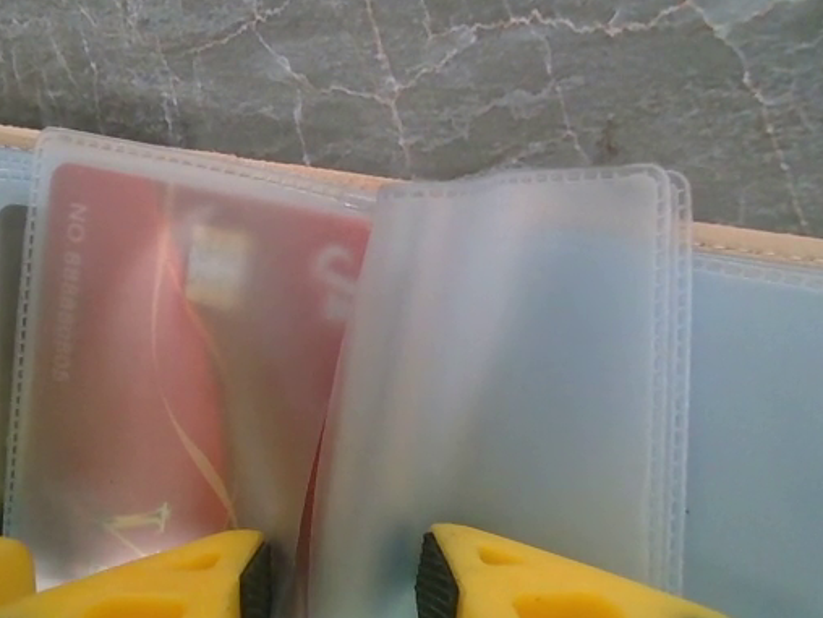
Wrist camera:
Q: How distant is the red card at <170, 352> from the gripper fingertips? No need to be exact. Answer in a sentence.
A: The gap between the jaw tips and the red card at <170, 352> is about 39 mm.
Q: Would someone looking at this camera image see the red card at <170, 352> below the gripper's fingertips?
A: No.
